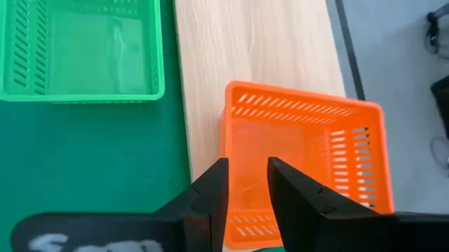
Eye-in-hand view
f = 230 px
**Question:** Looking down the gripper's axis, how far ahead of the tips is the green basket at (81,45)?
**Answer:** 0.15 meters

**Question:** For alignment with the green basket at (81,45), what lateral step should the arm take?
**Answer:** Left: 0.16 meters

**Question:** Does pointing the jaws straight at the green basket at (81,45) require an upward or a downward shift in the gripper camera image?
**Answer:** Up

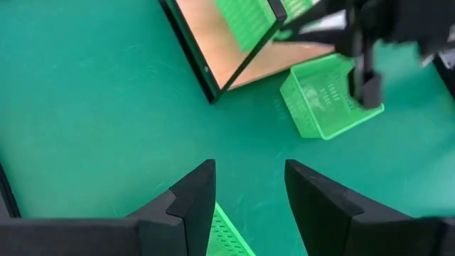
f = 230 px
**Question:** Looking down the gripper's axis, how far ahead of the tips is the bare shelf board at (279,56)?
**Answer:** 0.24 meters

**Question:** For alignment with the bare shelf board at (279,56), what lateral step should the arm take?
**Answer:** Right: 0.06 meters

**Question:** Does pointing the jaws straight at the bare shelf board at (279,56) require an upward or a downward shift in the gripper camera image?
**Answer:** Up

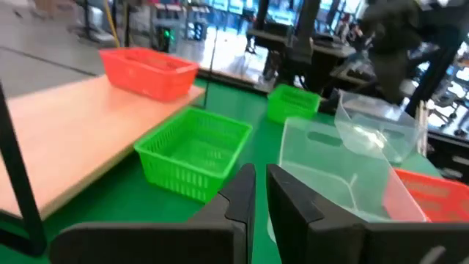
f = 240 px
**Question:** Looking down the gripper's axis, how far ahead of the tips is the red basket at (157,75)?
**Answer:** 0.31 meters

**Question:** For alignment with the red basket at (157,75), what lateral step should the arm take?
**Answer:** Left: 0.14 meters

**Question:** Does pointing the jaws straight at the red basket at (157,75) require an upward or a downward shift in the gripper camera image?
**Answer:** Up

